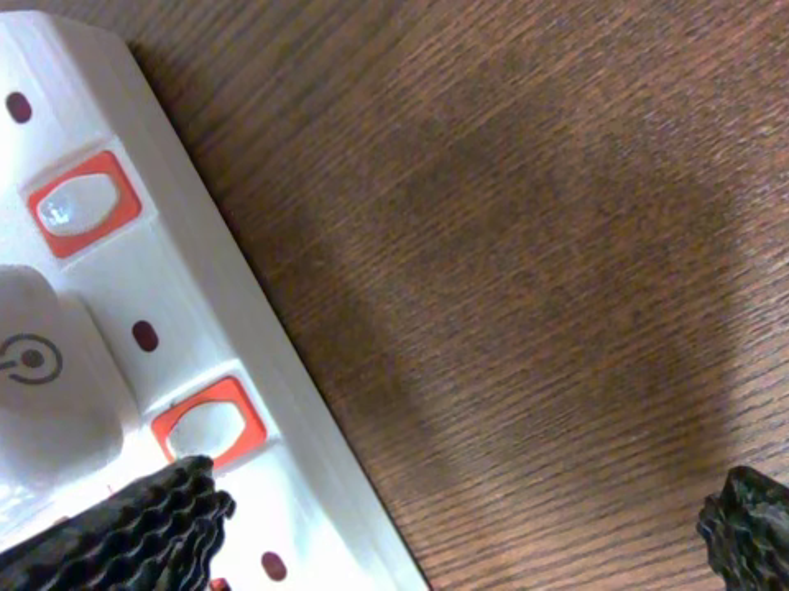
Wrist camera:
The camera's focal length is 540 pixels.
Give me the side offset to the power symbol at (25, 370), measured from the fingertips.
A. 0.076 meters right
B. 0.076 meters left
B.
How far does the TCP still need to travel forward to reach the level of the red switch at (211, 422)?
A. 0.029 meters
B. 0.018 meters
B.
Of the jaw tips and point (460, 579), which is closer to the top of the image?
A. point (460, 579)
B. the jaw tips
B.
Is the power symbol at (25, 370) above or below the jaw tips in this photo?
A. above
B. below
A.
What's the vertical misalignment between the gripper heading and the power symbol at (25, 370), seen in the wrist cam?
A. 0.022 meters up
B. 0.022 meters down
A.
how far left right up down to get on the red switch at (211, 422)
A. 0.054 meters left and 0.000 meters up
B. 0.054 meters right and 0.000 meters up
A.
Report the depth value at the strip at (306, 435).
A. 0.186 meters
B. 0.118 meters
B.
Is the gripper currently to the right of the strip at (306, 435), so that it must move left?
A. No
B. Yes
B.
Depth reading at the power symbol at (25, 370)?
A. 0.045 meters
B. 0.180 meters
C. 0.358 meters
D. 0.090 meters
D.
